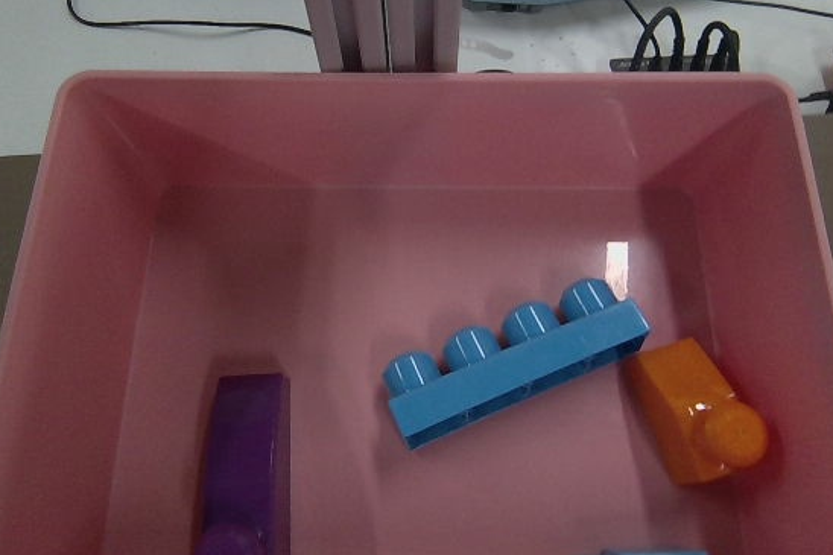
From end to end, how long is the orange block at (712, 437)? 6.3 centimeters.
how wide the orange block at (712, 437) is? 4.4 centimeters.
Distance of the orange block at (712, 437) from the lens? 29.7 centimeters.
